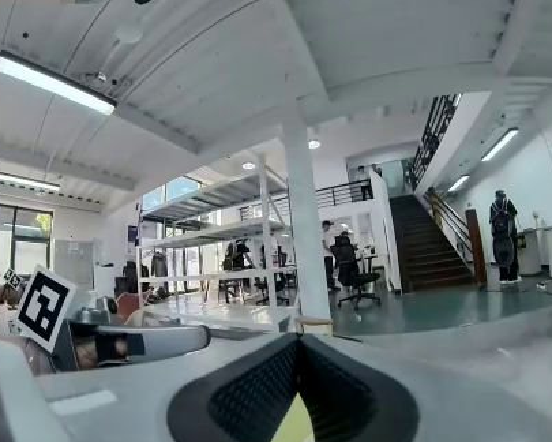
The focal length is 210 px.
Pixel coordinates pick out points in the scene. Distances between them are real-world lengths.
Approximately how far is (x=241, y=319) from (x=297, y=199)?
124.9 centimetres

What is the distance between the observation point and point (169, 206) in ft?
7.679

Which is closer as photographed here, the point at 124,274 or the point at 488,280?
the point at 488,280

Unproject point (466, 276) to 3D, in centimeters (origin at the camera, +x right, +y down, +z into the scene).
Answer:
(317.3, 90.6, 252.4)

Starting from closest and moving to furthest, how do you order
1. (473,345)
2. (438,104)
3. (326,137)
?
(473,345), (438,104), (326,137)

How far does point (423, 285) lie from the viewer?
284.8 centimetres

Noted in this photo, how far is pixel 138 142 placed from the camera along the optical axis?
262.8 cm

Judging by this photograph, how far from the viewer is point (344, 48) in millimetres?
1509

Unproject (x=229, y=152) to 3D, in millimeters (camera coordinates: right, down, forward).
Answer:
(-638, -934, 2753)

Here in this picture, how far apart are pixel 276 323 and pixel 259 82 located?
2270 mm

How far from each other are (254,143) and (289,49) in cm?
124.2

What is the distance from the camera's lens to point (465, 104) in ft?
6.346

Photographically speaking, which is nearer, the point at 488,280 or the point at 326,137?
the point at 488,280

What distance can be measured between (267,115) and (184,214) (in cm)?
171.0

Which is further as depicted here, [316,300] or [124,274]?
[124,274]

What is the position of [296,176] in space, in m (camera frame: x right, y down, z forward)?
(0.208, -0.465, 2.125)

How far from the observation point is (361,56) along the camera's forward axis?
5.163 feet

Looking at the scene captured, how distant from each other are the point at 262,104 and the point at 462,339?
3.180 m

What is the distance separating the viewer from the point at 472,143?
254.0cm

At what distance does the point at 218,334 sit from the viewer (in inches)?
95.33

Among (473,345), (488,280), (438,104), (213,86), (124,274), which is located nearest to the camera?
(473,345)

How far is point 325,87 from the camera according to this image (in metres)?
1.844

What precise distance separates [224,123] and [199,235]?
149.3 cm
